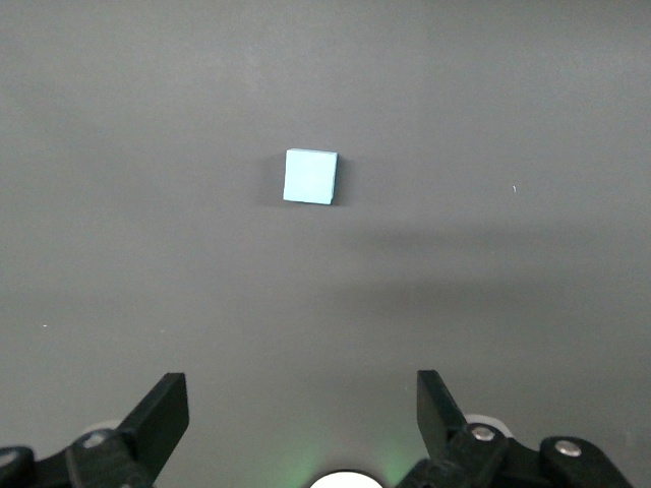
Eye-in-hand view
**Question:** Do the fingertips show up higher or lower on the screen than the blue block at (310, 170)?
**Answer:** lower

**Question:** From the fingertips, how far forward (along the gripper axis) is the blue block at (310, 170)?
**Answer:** 310 millimeters

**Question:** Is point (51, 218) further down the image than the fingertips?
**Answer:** no

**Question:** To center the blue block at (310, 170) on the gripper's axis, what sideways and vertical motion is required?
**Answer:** left by 11 millimeters / up by 127 millimeters

